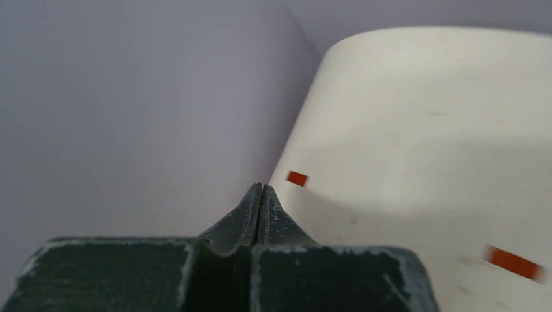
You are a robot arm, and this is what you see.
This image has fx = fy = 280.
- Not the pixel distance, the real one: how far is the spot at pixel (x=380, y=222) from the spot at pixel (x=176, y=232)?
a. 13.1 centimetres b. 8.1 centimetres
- a.
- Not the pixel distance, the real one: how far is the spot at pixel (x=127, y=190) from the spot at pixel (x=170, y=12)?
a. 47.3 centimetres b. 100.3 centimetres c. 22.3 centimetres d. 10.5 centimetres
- d.
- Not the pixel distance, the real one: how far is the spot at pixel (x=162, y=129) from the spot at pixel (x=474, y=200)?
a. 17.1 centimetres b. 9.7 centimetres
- a.
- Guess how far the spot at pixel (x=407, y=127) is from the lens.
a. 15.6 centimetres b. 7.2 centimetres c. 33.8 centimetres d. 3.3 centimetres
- a.
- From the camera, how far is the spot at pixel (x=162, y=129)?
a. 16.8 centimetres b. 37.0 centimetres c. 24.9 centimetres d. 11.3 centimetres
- a.
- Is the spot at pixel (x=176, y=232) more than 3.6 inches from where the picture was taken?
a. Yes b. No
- a.
